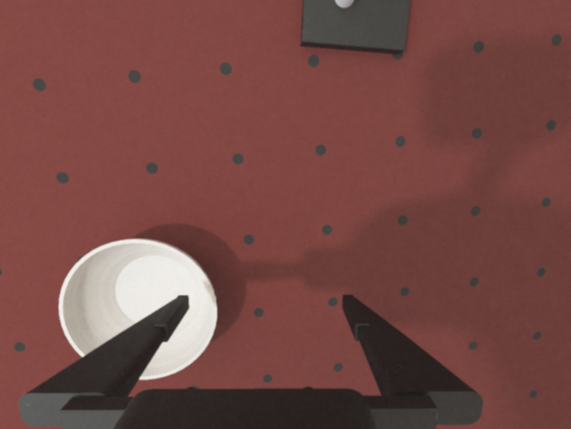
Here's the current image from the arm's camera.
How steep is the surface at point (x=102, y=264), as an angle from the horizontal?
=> 56°
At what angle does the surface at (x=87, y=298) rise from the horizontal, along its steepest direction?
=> 56°
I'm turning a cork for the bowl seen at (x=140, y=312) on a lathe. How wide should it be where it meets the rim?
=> 8 cm
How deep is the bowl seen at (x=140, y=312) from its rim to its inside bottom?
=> 3 cm
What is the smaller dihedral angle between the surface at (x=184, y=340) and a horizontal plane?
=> 55°
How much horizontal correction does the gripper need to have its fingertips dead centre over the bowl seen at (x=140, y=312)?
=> 7 cm
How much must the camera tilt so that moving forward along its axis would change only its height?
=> 12°
